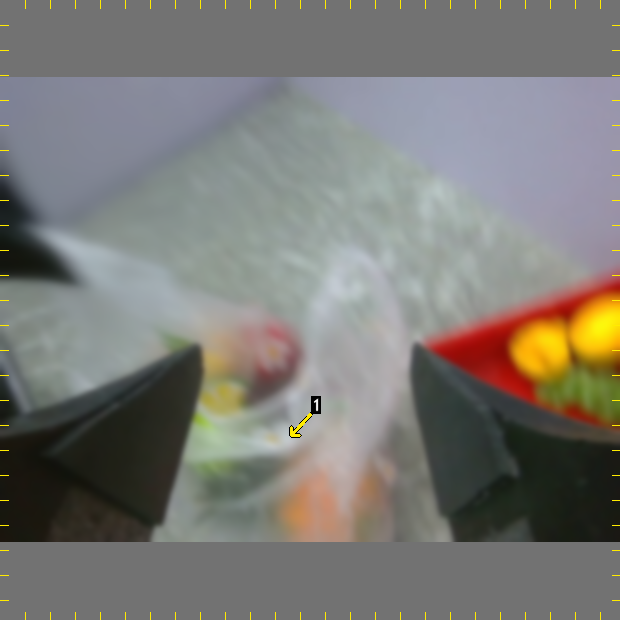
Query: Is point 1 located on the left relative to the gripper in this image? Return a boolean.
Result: true
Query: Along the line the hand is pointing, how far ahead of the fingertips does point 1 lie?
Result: around 42 mm
